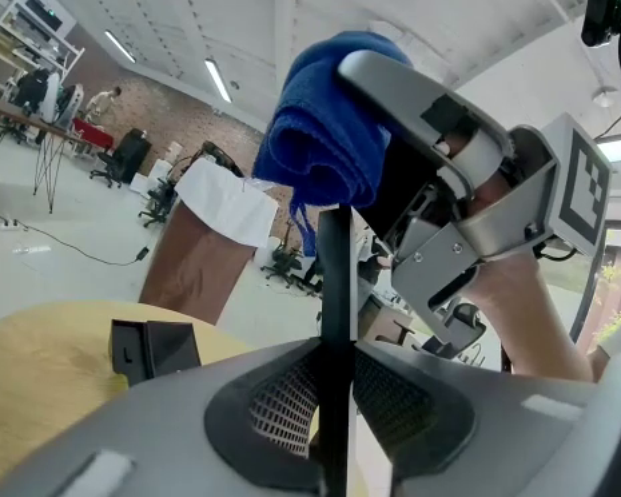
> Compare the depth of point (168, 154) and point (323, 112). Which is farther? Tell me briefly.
Point (168, 154), by depth.
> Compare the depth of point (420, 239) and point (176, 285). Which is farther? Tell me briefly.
Point (176, 285), by depth.
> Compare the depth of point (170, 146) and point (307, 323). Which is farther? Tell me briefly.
Point (170, 146), by depth.
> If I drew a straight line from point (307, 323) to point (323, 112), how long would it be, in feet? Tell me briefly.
roughly 9.1 feet
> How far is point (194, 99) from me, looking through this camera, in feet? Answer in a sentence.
I'd say 12.4 feet.
